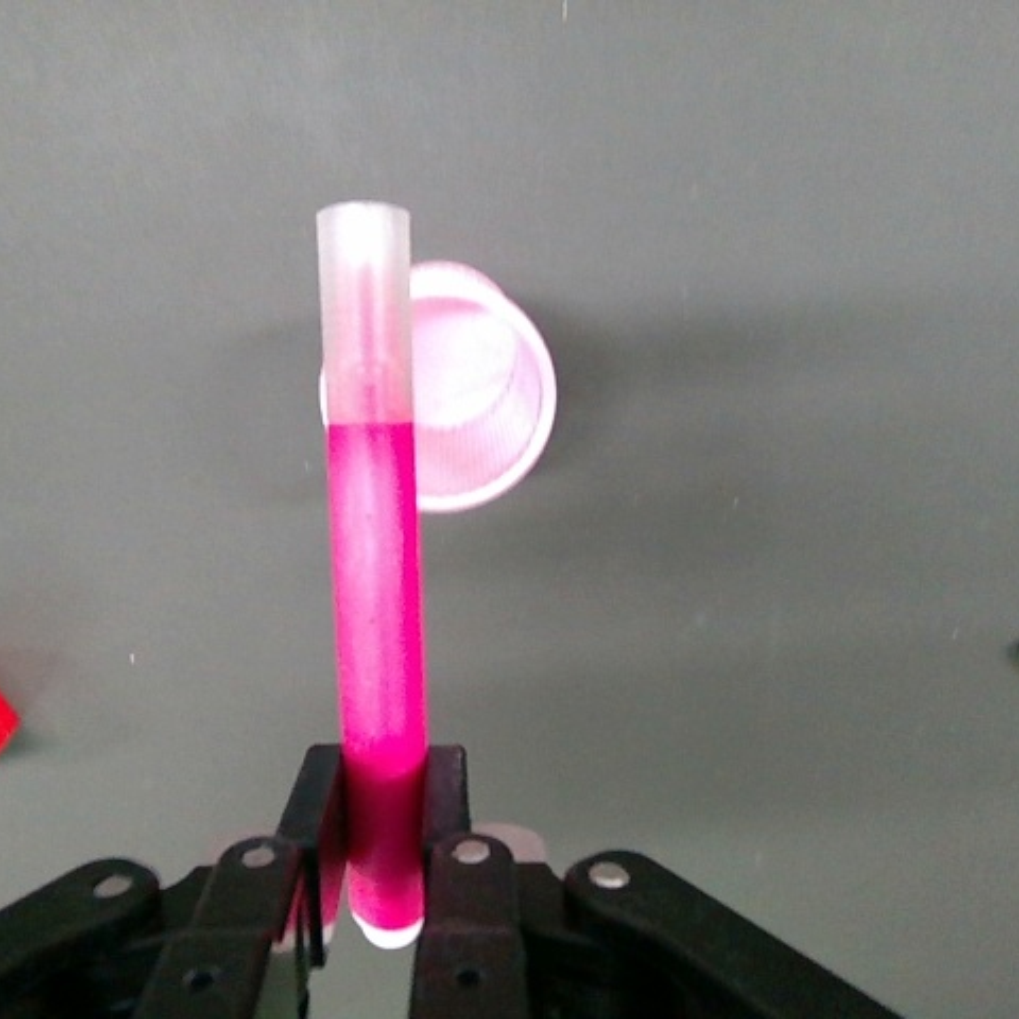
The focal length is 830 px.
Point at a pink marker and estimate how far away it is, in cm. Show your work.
Position in the image: (364, 234)
Edge pixels: (362, 202), (389, 944)
Apparent size = √((389 − 362)² + (944 − 202)²) = 742 px
True size ≈ 13.0 cm
Depth = focal length × true size / apparent size = 830 × 13.0 / 742 = 14.5 cm
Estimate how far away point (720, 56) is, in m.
0.360
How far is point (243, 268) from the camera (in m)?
0.391
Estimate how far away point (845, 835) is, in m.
0.521
